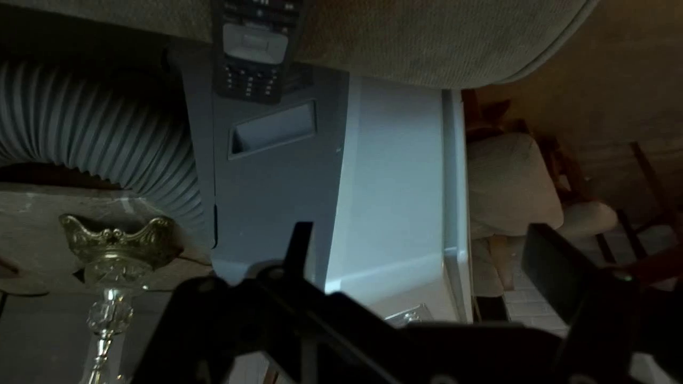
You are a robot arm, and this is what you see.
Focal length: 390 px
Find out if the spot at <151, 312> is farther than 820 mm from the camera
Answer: Yes
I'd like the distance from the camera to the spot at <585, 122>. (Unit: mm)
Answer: 1405 mm
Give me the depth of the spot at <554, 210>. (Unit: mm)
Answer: 1043 mm
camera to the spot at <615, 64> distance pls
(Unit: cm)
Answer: 118.8 cm
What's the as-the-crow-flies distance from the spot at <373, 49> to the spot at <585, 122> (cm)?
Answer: 143.5 cm
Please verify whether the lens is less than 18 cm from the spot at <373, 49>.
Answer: No
